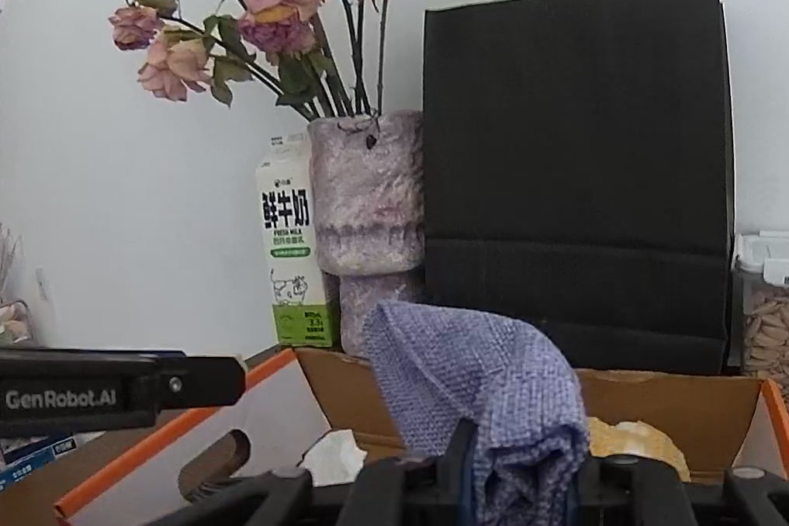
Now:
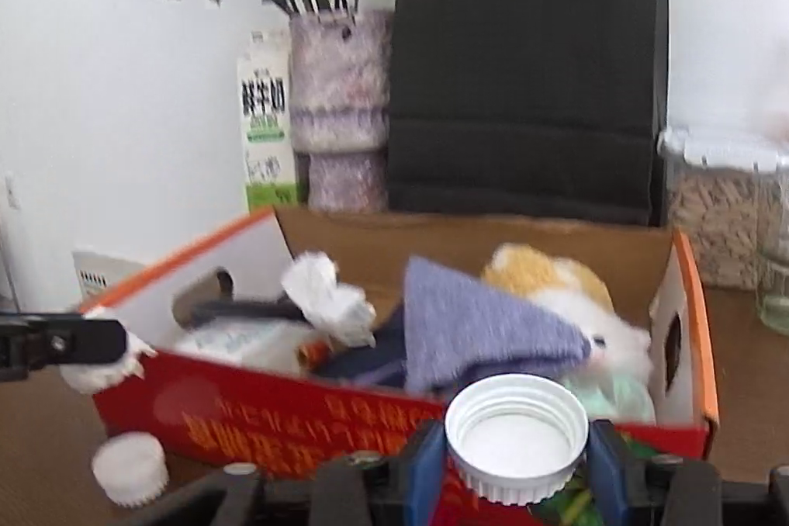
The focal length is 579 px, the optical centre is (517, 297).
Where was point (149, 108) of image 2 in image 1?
[173, 210]
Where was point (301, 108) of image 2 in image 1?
[326, 225]
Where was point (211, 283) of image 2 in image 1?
[224, 448]
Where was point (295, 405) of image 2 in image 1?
out of view
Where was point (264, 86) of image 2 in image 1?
[286, 198]
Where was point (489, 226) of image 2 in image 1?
hidden
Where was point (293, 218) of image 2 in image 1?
[318, 362]
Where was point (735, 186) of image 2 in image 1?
out of view
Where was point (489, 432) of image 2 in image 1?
out of view
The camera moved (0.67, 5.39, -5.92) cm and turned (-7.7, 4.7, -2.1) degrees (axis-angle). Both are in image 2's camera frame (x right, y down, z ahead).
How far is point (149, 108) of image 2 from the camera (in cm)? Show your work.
In image 1: (173, 210)
Lens distortion: too large to triangulate
Depth by eye ≈ 80.3 cm
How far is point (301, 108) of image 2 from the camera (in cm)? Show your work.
In image 1: (326, 225)
Lens distortion: too large to triangulate
Depth by eye ≈ 54.7 cm
